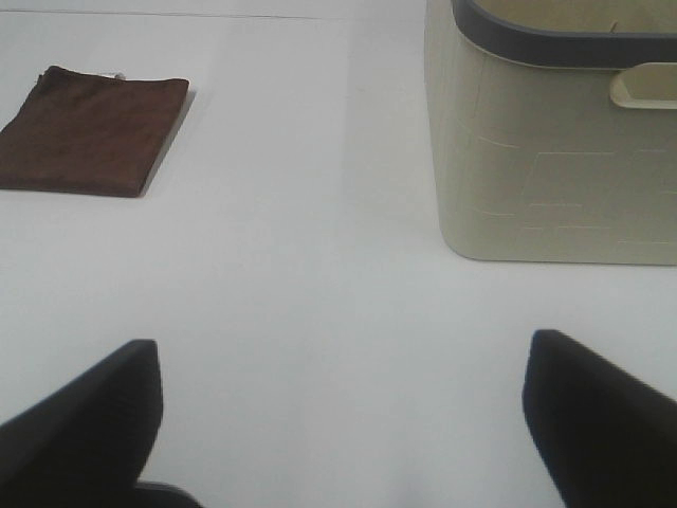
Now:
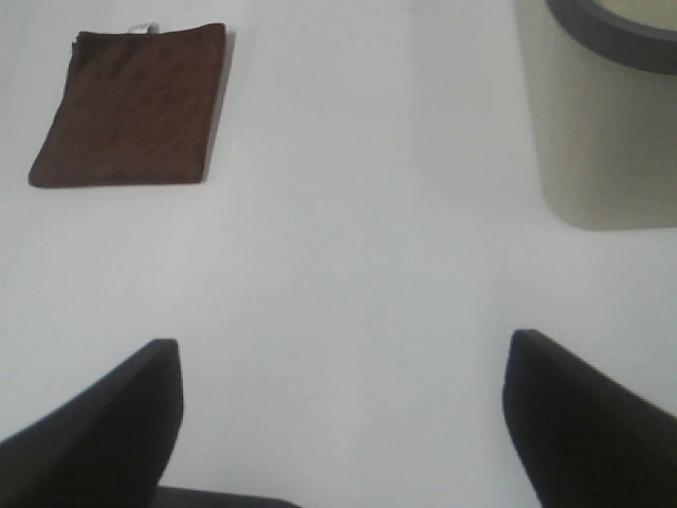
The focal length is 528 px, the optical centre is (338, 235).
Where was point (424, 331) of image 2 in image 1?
[335, 328]
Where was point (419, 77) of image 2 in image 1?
[349, 141]
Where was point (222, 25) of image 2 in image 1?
[187, 82]
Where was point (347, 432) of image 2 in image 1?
[250, 414]
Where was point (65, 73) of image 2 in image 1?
[24, 99]
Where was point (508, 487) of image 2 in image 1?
[401, 464]
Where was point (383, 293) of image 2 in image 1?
[301, 295]
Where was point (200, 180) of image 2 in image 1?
[139, 195]
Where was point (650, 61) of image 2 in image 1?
[518, 51]
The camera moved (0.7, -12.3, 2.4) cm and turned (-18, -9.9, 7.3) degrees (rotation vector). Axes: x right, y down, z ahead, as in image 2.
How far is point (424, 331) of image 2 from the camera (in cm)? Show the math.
In image 1: (335, 328)
Lens distortion: small
Corrected for the turn = (335, 328) rotated by (18, 9.9, -7.3) degrees = (429, 155)
Parallax in y = 155 - 331 = -176 px
Pixels from centre = 155 - 235 = -80 px
Depth = (focal length · move down - pixels from centre · move ahead) / parallax = (528 · (-12.3) - (-80) · 2.4) / (-176) = (-6494.4 - (-192)) / (-176) = -6302.4 / (-176) = 35.8 cm
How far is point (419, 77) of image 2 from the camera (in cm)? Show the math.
In image 1: (349, 141)
Lens distortion: small
Corrected for the turn = (349, 141) rotated by (18, 9.9, -7.3) degrees = (423, -58)
Parallax in y = -58 - 77 = -135 px
Pixels from centre = -58 - 235 = -293 px
Depth = (focal length · move down - pixels from centre · move ahead) / parallax = (528 · (-12.3) - (-293) · 2.4) / (-135) = (-6494.4 - (-703.2)) / (-135) = -5791.2 / (-135) = 42.9 cm
